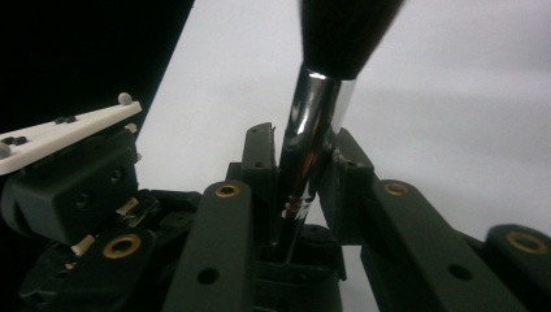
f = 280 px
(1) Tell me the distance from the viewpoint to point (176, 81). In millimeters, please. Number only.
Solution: 395
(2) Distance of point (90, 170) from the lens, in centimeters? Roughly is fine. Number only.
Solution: 12
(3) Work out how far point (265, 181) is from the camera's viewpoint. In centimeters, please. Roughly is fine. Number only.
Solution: 8
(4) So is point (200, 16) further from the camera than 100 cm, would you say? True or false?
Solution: False
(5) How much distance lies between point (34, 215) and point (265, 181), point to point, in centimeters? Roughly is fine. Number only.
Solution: 10
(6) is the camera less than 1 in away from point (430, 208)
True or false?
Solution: False
